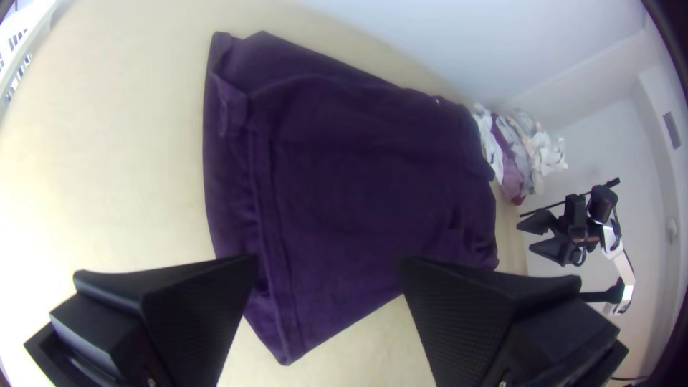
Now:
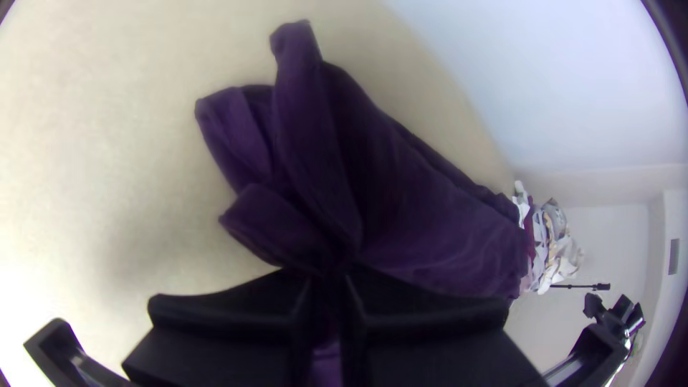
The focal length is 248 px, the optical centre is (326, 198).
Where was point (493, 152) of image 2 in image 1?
[426, 77]
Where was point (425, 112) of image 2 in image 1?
[331, 49]
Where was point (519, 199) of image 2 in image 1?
[482, 116]
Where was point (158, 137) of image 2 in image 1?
[194, 64]
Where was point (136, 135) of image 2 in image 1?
[185, 64]
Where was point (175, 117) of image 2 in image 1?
[200, 58]
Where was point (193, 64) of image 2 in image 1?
[202, 43]
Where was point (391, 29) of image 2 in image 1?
[297, 15]
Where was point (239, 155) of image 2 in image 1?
[226, 64]
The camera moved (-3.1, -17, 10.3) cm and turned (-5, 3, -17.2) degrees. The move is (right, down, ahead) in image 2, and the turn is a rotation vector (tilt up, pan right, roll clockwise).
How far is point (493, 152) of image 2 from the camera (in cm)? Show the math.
Same point in image 1: (426, 77)
Lens distortion: too large to triangulate
Estimated depth ≈ 41.2 cm
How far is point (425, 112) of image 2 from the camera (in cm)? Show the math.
Same point in image 1: (331, 49)
Lens distortion: too large to triangulate
Estimated depth ≈ 21.4 cm
